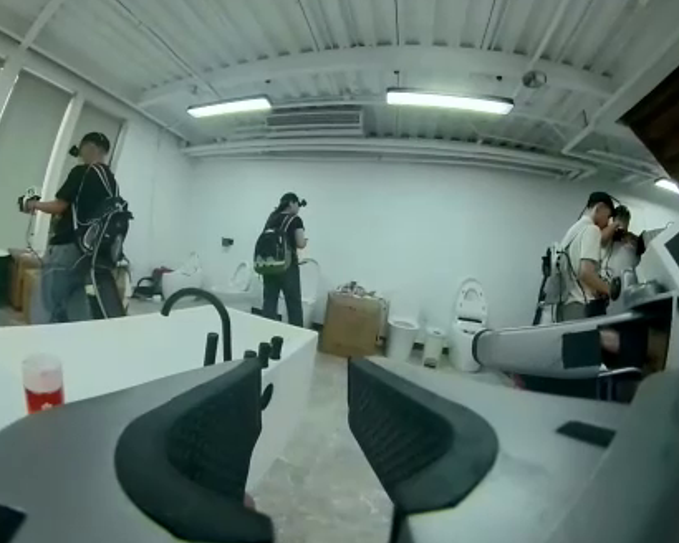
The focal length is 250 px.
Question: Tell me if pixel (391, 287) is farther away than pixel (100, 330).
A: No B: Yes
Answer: B

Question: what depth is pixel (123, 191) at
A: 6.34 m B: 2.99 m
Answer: B

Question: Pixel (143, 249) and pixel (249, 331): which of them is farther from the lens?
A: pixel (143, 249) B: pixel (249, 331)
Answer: A

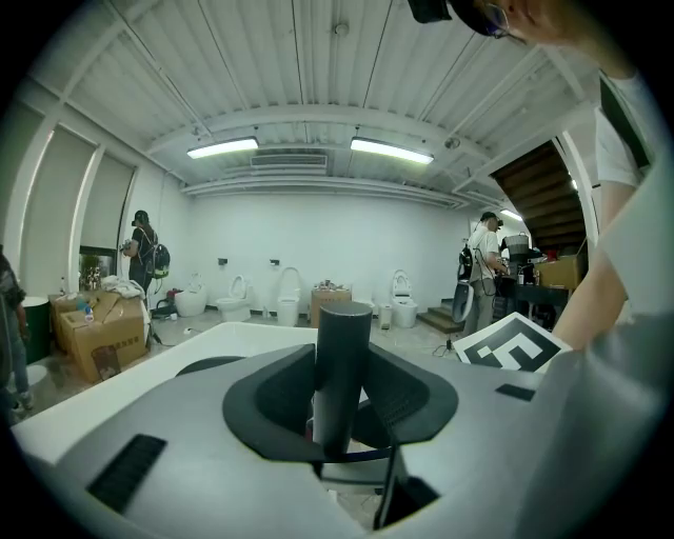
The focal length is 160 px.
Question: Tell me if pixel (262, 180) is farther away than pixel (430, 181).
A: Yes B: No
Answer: B

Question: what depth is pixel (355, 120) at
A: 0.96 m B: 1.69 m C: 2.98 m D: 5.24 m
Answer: B

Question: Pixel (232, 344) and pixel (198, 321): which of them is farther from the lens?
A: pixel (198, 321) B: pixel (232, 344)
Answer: A

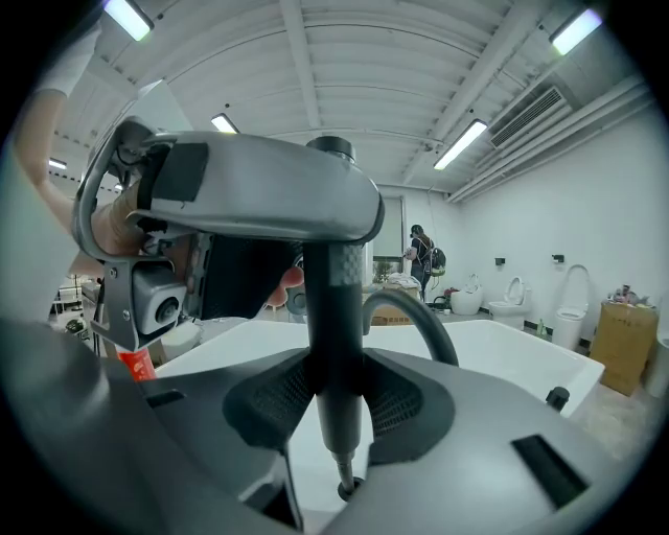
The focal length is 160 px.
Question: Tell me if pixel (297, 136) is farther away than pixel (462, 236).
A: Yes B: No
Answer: B

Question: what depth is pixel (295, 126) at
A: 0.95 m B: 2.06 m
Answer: B

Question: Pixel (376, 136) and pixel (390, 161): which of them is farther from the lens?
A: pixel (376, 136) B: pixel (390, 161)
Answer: B

